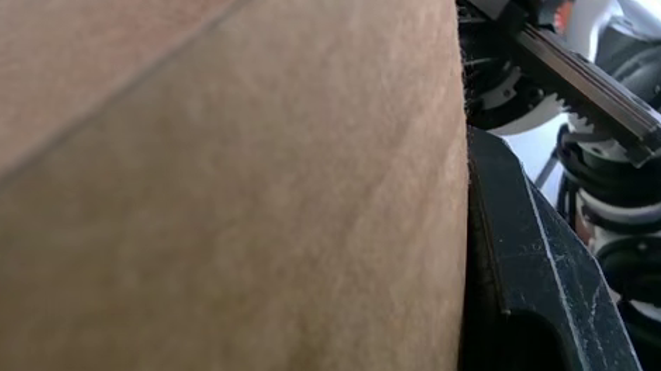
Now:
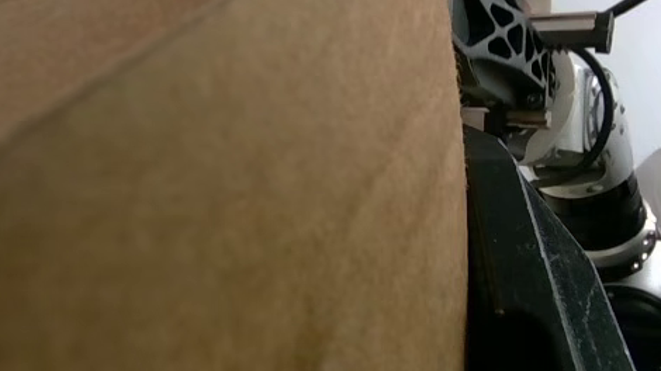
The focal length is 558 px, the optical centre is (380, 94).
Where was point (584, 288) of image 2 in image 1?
on the gripper
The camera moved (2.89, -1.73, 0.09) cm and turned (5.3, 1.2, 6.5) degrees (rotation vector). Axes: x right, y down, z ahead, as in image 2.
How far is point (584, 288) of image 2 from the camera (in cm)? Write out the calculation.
Same point in image 1: it moves with the camera, so can't triangulate
Estimated depth ≈ 6.4 cm
